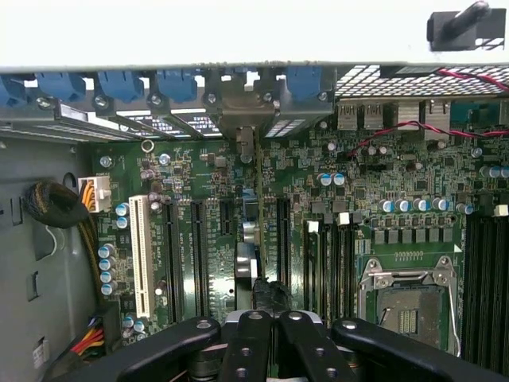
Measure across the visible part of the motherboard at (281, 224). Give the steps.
Actual size ≈ 27.4 cm
Edges: (98, 219), (466, 230)
Apparent size = √((466 − 98)² + (230 − 219)²) = 368 px
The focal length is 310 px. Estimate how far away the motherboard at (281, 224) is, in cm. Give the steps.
Depth = focal length × actual size / apparent size = 310 × 27.4 / 368 = 23.1 cm
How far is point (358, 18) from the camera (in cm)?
7.4
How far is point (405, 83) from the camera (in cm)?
15.4
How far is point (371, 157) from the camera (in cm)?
22.6
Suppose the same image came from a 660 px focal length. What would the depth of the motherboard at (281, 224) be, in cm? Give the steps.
Depth = focal length × actual size / apparent size = 660 × 27.4 / 368 = 49.1 cm
